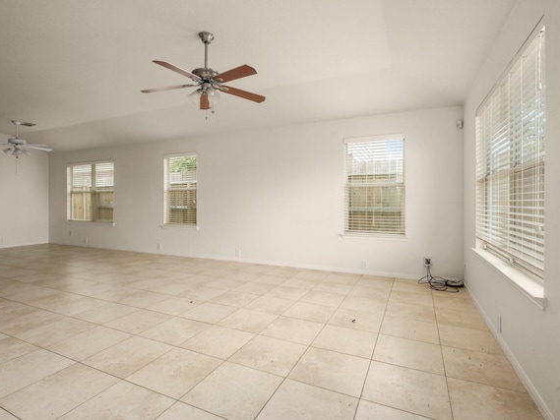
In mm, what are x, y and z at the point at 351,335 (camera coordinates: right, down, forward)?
(644, 1135, 2689)

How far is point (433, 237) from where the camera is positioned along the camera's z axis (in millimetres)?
4526

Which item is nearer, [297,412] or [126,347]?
[297,412]

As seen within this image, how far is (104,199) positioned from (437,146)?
7.66m

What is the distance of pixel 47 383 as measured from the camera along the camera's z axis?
193cm

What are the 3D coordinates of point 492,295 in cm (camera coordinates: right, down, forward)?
(196, 79, 278)

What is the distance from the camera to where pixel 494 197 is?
2.97 metres

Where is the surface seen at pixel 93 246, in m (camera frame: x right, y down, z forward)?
(-4.94, 0.96, 7.75)

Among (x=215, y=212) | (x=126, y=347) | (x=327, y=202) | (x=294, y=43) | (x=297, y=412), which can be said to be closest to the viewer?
(x=297, y=412)

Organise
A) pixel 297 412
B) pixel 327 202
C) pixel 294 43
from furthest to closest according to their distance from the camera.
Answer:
pixel 327 202, pixel 294 43, pixel 297 412

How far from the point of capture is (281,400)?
1.80 m

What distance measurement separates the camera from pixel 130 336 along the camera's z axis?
8.61ft

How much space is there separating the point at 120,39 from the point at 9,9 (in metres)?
0.82

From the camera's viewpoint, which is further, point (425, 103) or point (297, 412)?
point (425, 103)

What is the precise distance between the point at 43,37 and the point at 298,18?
2.46 metres

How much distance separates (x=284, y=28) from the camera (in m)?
2.66

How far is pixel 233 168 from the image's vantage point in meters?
5.96

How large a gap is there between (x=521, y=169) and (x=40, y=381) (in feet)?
12.1

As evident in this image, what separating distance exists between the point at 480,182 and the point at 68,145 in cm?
867

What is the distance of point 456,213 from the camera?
14.4 feet

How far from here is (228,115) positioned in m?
5.07

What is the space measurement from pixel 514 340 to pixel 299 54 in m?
3.12

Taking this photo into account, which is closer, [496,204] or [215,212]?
[496,204]
